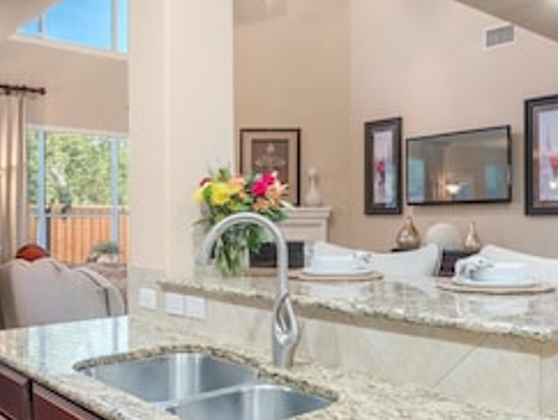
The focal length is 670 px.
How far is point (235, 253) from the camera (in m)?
2.615
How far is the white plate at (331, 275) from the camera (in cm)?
228.3
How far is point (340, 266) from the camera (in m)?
2.324
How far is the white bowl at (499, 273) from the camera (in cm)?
197.6
